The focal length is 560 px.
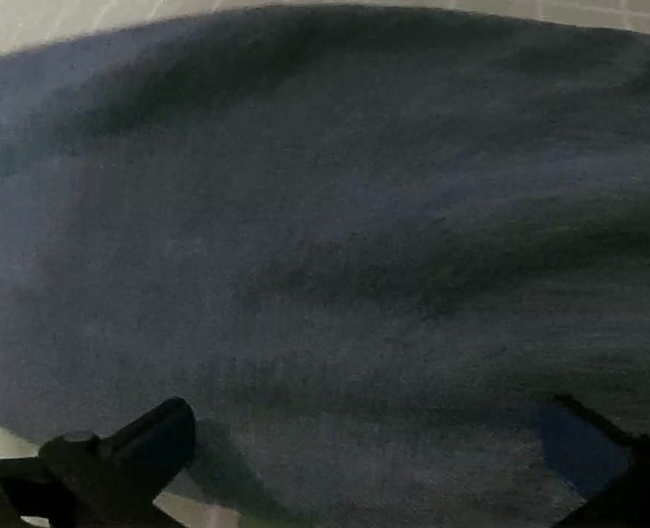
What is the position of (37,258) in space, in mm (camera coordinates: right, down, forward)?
(-115, -3, 206)

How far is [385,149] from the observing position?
185 millimetres

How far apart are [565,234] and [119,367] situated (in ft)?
0.478

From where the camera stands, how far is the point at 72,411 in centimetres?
17.6

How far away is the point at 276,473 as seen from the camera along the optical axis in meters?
0.151

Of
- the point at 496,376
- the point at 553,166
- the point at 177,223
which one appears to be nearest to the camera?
the point at 496,376

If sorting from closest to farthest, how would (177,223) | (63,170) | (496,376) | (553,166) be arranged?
(496,376), (553,166), (177,223), (63,170)

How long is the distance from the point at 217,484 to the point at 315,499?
3.1cm

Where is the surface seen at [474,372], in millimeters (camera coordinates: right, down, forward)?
(40, 29, 146)

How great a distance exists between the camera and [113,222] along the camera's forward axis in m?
0.202

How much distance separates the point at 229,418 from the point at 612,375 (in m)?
0.109

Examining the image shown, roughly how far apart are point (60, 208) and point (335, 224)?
4.70 inches

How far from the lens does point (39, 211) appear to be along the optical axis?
0.710 feet

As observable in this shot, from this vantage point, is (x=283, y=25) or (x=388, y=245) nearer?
(x=388, y=245)

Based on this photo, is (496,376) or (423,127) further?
(423,127)

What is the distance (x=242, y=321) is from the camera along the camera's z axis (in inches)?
6.74

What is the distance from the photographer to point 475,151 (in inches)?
6.93

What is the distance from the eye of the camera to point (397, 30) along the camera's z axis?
203 mm

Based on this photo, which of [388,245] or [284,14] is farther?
[284,14]

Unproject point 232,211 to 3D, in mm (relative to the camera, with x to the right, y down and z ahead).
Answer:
(-31, -18, 189)

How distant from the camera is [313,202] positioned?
182mm

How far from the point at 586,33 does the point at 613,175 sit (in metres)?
0.068

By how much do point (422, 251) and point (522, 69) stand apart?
0.273 ft
